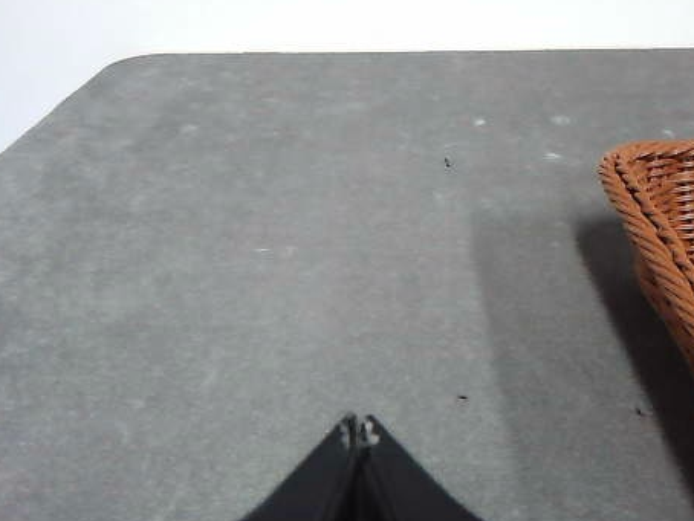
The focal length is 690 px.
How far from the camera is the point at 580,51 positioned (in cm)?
71.6

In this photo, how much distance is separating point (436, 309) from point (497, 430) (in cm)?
8.7

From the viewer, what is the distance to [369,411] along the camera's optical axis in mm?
293

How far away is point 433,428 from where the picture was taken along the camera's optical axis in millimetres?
282

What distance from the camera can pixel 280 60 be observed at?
735 mm

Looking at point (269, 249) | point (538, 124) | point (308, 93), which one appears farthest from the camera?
point (308, 93)

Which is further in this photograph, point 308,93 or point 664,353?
point 308,93

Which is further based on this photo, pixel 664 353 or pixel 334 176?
pixel 334 176

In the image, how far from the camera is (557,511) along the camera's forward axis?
246mm

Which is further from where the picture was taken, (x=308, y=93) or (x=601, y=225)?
(x=308, y=93)

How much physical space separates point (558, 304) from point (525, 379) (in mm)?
63

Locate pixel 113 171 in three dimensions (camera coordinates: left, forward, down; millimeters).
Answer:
(168, 510, -64)

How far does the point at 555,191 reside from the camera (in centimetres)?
45.9

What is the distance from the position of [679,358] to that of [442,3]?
500mm

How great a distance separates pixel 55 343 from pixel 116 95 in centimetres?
38.3

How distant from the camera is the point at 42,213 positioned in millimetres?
460

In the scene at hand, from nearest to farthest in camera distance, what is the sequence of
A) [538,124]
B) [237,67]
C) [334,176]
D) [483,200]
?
[483,200], [334,176], [538,124], [237,67]

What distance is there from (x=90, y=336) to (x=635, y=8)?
616mm

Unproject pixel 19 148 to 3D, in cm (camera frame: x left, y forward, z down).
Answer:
(25.5, 55.2, -8.6)

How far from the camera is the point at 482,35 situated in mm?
723

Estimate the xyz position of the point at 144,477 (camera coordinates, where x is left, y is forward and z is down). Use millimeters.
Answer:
(78, 267, 84)

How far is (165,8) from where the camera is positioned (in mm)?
728

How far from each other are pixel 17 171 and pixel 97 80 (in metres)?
0.22
